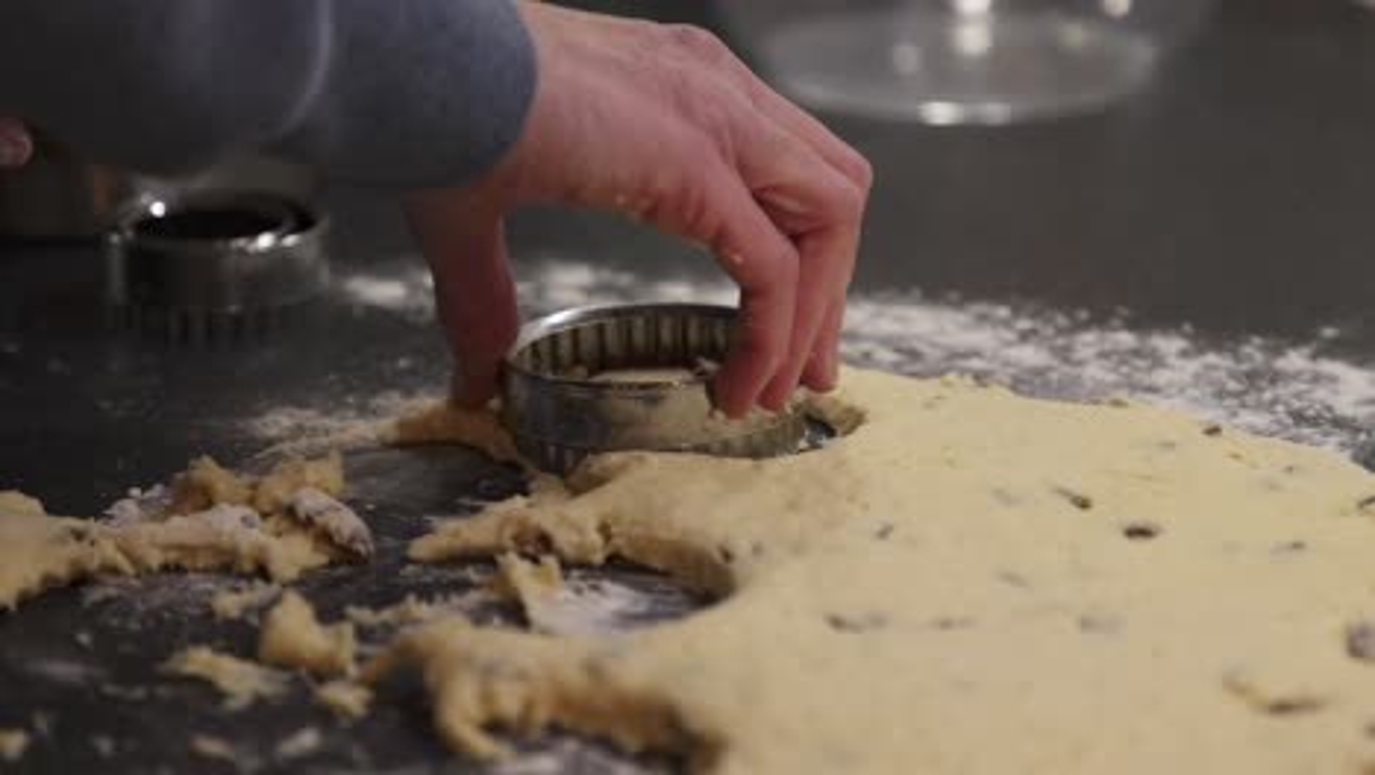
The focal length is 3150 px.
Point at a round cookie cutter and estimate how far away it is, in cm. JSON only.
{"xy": [630, 388], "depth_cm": 72.5}
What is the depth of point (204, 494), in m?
0.719
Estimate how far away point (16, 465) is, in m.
0.764
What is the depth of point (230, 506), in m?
0.710
